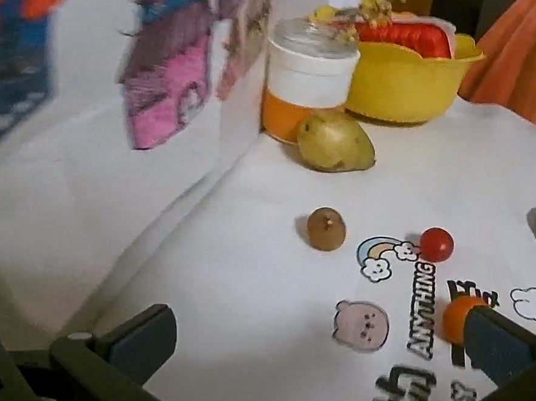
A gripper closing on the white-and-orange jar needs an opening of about 0.075 m.
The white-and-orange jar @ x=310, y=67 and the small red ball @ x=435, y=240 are 0.182 m apart.
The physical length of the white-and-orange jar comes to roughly 0.114 m.
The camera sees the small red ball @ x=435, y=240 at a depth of 0.302 m.
